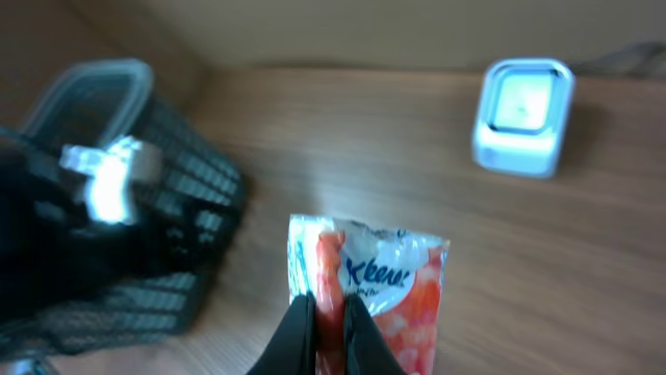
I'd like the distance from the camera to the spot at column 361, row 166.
57.7 cm.

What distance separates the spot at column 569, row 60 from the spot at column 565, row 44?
3.2 cm.

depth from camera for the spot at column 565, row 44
43.9 cm.

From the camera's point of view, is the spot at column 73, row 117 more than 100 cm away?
No.

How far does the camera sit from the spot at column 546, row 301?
38.6 cm.

